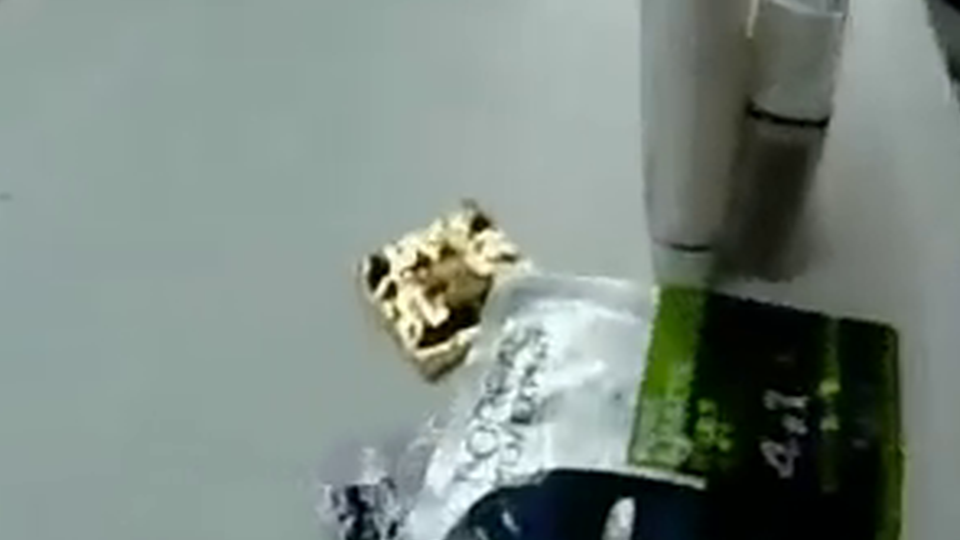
Is the gold wrapper or the green packet bigger in real life? Answer: the green packet
Looking at the picture, would you say the gold wrapper is left or right of the green packet? Answer: left
Which vertical direction in the frame gets the green packet over to the gold wrapper? Answer: up
